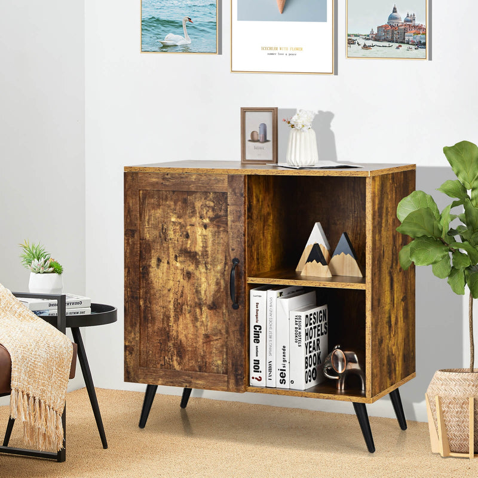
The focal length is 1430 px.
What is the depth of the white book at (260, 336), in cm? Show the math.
Edge pixels: (259, 287), (256, 387)
Actual size ≈ 38.5 cm
Size in the image = √((259 - 256)² + (387 - 287)²) = 100 px
Depth = focal length · actual size / size in the image = 1430 · 38.5 / 100 = 550.5 cm
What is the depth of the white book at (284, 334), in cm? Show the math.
Edge pixels: (288, 295), (288, 388)
Actual size ≈ 35.8 cm
Size in the image = 388 - 295 = 93 px
Depth = focal length · actual size / size in the image = 1430 · 35.8 / 93 = 550.5 cm
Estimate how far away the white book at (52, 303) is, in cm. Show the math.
Edge pixels: (24, 304), (90, 300)
Actual size ≈ 24.5 cm
Size in the image = √((90 - 24)² + (304 - 300)²) = 66 px
Depth = focal length · actual size / size in the image = 1430 · 24.5 / 66 = 530.8 cm
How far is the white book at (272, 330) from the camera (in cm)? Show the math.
Edge pixels: (294, 286), (267, 387)
Actual size ≈ 39.9 cm
Size in the image = √((294 - 267)² + (387 - 286)²) = 105 px
Depth = focal length · actual size / size in the image = 1430 · 39.9 / 105 = 543.4 cm
